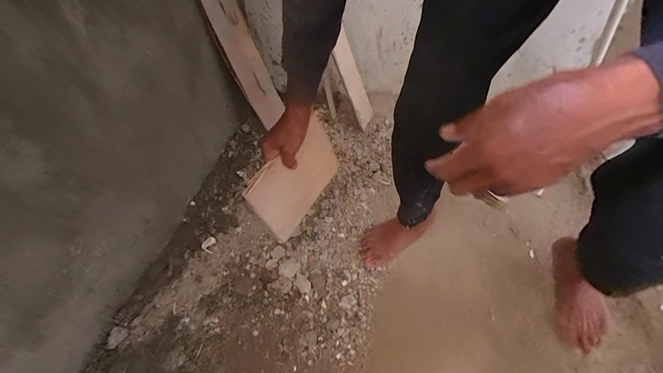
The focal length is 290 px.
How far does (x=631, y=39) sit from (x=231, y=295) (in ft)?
3.307

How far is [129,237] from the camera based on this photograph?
0.616 meters

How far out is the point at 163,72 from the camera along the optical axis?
69.2cm

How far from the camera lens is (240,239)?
0.754 m

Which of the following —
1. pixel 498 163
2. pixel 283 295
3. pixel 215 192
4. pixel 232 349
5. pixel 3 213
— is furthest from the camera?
pixel 215 192

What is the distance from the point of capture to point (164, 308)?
0.632m

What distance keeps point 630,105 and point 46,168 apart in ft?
2.168

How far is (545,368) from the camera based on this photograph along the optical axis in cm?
59.3

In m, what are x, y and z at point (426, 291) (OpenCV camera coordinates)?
(0.233, 0.256, 0.713)

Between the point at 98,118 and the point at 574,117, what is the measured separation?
75.3 centimetres

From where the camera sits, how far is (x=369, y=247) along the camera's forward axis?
721 mm

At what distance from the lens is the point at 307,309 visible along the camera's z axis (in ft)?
2.123

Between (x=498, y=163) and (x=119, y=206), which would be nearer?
(x=498, y=163)

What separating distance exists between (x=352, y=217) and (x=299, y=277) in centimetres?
22.1

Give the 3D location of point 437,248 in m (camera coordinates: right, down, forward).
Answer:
(0.280, 0.163, 0.768)

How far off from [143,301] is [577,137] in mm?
784

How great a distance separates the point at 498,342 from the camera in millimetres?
623

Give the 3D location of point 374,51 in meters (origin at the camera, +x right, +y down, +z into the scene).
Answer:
(0.136, -0.426, 0.919)

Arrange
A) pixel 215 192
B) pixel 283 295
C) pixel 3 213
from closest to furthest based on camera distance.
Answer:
pixel 3 213
pixel 283 295
pixel 215 192

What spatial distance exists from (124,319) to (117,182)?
288 mm

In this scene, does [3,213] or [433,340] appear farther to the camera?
[433,340]

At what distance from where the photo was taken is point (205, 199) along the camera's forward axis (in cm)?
81.7

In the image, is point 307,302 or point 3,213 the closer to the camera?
point 3,213
